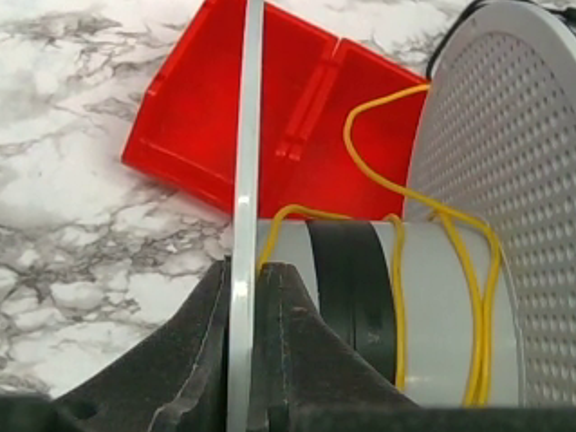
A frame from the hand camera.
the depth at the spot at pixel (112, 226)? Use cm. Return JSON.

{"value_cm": 58.2}

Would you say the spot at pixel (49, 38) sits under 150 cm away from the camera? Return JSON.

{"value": true}

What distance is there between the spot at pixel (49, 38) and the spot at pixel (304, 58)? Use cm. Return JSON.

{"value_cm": 23.5}

